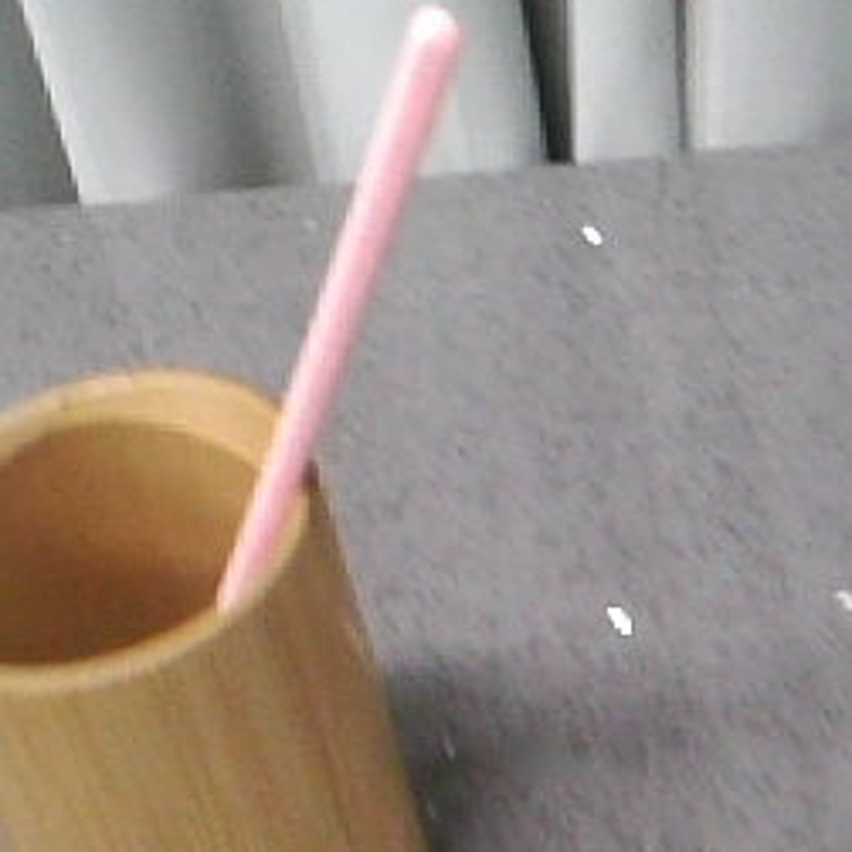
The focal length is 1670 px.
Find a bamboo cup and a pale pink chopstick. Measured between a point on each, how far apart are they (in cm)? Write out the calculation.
Bamboo cup: pixel (171, 741), depth ≈ 27.4 cm
Pale pink chopstick: pixel (337, 320), depth ≈ 27.3 cm
Offset in the image plane ≈ 7.4 cm
Depth offset = 27.4 − 27.3 = 0.1 cm
Straight-line distance = √(offset in the image plane² + depth offset²) = √(7.4² + 0.1²) = 7.4 cm
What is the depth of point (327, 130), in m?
0.65
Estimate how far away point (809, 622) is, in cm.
42.3
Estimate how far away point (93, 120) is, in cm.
64.0
